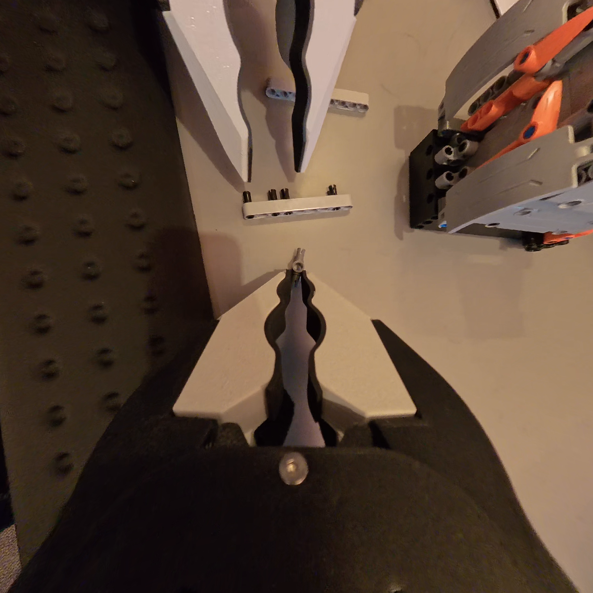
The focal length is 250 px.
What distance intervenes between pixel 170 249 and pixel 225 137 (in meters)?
0.062

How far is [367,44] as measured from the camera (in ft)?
0.601

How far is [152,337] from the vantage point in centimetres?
12.4

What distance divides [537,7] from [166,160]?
180mm

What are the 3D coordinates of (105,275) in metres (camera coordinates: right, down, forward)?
(-0.094, -0.010, 0.123)

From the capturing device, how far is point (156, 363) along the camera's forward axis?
0.404 ft

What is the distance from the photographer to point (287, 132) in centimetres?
16.7

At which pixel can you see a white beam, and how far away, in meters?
(296,206), 0.156 meters

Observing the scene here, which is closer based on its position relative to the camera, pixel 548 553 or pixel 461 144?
pixel 548 553

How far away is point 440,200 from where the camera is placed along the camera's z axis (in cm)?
14.8

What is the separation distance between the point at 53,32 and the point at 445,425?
9.49 inches

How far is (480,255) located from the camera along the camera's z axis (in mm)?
184

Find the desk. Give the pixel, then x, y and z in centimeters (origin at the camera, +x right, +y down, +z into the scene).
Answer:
(449, 321), at (10.8, 1.7, 17.5)

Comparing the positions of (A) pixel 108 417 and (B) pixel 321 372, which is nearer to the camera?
(B) pixel 321 372

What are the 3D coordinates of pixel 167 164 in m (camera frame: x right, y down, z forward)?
(-0.072, -0.074, 0.139)

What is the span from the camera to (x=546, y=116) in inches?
3.89

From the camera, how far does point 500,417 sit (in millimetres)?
175

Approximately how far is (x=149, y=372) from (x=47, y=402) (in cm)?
4.4

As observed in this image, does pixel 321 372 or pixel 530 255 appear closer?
pixel 321 372
